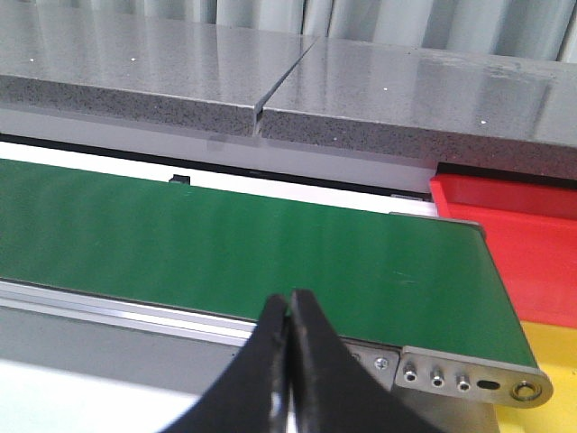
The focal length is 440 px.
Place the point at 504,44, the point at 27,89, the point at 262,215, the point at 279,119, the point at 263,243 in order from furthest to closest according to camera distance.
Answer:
1. the point at 504,44
2. the point at 27,89
3. the point at 279,119
4. the point at 262,215
5. the point at 263,243

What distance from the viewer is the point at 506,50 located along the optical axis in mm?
1122

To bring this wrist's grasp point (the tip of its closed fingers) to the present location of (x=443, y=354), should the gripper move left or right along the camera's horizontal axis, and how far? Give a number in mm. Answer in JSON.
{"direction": "right", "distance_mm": 82}

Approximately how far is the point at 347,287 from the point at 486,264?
11.2 cm

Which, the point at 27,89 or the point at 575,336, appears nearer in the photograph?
the point at 575,336

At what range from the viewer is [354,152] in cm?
54.0

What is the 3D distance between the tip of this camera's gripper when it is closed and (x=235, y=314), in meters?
0.150

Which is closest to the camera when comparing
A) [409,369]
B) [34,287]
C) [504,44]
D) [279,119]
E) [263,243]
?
[409,369]

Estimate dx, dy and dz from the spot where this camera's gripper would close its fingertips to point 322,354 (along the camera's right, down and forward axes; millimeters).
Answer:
(4, -5, -35)

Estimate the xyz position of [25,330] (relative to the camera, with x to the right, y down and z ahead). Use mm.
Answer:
(-167, 80, 287)

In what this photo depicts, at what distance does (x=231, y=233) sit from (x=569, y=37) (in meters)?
1.084

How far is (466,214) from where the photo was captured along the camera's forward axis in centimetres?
52.5

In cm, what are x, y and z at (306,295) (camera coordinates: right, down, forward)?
(0.5, 2.2, 11.1)

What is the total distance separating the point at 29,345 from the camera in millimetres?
294

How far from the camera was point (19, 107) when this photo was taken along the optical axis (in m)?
0.581

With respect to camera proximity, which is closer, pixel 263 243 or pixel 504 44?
pixel 263 243

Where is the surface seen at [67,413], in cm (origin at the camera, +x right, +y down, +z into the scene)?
(-13.4, 12.7, 27.4)

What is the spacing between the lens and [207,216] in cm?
35.0

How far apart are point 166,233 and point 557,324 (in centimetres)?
29.4

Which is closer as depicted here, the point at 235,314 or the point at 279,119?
the point at 235,314

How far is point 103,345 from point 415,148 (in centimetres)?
38.3

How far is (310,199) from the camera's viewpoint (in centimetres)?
53.6

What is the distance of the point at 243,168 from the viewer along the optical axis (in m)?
0.584

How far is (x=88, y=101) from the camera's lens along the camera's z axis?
0.554 meters

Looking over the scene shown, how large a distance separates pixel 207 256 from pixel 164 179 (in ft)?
0.901

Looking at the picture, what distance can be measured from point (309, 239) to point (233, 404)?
267 mm

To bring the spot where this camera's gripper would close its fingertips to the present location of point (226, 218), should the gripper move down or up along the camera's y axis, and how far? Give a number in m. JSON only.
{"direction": "up", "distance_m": 0.022}
